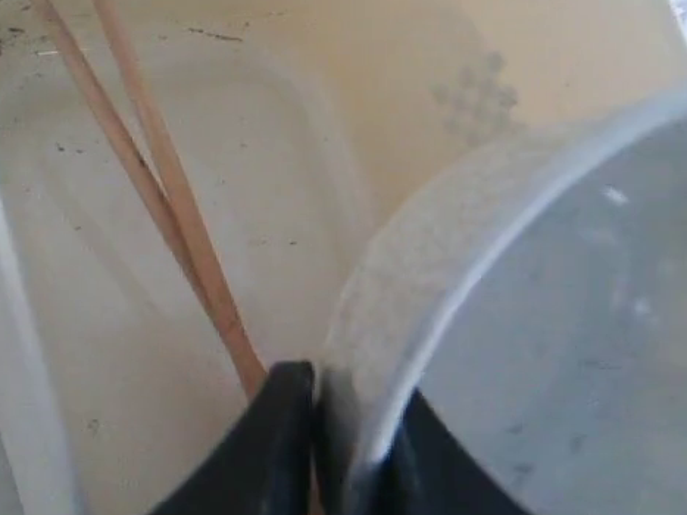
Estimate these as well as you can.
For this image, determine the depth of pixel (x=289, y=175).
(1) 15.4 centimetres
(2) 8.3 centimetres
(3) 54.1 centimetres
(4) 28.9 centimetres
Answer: 4
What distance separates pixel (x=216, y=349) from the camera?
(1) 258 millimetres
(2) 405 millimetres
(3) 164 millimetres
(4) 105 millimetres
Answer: 1
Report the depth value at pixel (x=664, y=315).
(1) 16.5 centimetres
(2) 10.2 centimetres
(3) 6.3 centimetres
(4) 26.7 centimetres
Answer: 1
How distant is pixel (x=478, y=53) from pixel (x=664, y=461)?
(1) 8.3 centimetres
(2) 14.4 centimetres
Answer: 2
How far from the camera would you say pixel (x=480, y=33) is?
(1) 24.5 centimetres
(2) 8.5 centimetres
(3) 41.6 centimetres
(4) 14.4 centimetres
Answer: 1
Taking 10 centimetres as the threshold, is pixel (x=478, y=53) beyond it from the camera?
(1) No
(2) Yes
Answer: 2
